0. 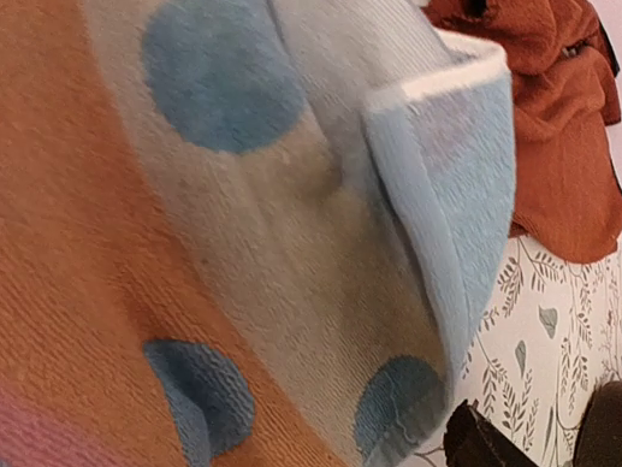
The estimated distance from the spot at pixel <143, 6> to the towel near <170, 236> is 59 mm.
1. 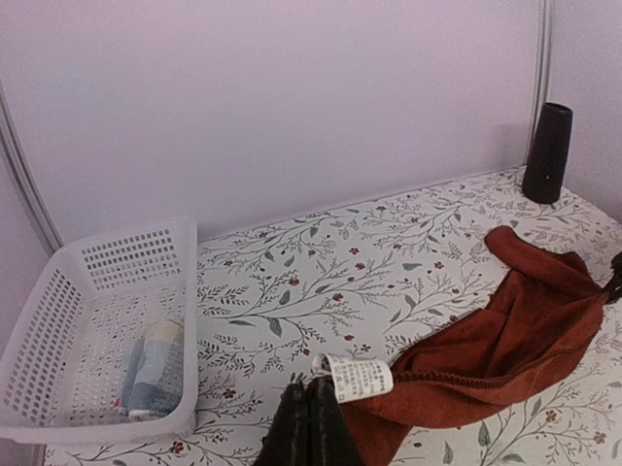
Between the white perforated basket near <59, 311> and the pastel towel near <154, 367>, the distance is 228 mm.
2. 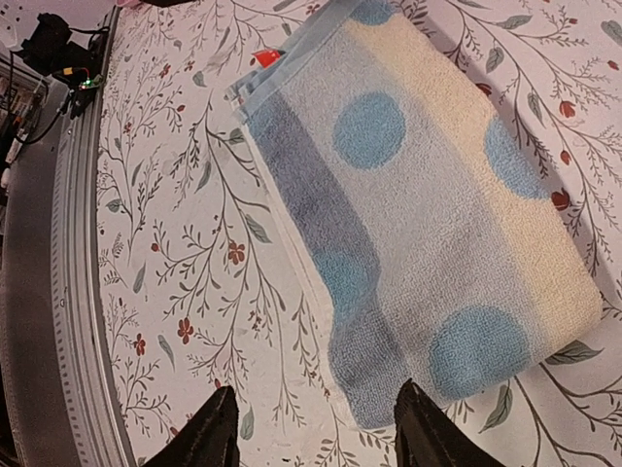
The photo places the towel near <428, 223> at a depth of 139 mm.
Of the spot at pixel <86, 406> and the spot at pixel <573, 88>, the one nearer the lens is the spot at pixel <573, 88>.
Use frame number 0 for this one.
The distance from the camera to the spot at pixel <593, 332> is 267 mm.
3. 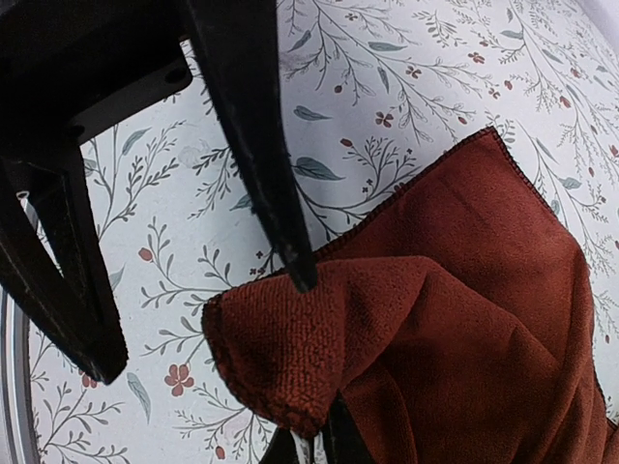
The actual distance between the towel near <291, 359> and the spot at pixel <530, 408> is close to 173 mm.
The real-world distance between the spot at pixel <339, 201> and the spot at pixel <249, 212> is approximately 55 mm.
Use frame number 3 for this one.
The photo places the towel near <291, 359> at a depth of 69 mm.
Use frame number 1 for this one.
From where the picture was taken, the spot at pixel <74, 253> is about 456 mm away.
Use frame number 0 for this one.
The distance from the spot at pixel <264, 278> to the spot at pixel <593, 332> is 294 mm.
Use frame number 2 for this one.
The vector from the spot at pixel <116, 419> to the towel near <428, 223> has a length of 325 mm.
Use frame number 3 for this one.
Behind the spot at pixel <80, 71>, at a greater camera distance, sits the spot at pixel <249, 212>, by 129 mm.
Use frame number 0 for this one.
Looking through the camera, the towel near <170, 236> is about 96 mm away.
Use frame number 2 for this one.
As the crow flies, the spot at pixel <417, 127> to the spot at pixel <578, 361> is 144 mm.
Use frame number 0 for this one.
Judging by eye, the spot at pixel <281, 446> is 107 mm from the camera.
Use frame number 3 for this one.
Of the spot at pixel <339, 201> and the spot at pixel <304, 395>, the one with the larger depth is the spot at pixel <339, 201>.
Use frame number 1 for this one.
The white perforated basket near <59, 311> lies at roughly 395 mm from the camera.
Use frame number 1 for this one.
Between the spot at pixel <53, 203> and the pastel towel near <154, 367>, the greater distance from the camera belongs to the spot at pixel <53, 203>.
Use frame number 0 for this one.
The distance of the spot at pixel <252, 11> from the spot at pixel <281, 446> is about 118 mm.
